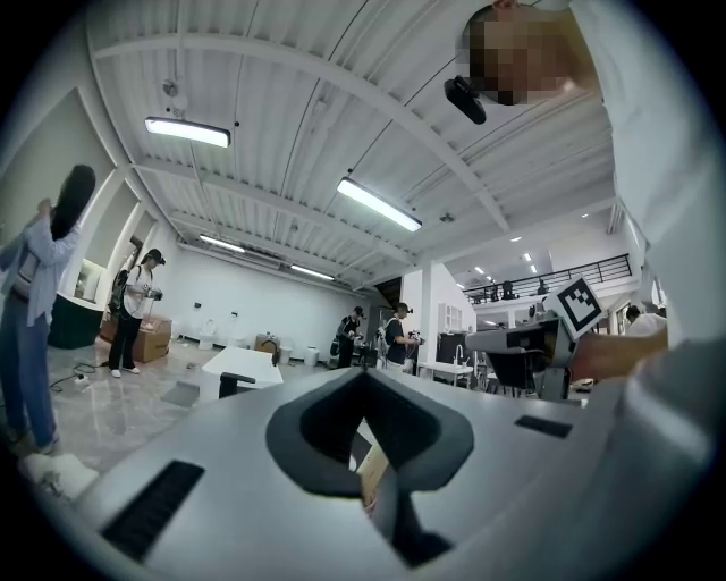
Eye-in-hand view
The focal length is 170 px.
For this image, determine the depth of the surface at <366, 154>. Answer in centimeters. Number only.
156.4
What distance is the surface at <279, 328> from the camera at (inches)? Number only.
165.2
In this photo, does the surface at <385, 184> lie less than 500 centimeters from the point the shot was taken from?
yep
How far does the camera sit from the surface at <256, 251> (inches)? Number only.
157.1
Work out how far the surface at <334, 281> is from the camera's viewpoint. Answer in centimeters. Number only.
483.7
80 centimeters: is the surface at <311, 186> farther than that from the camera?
yep
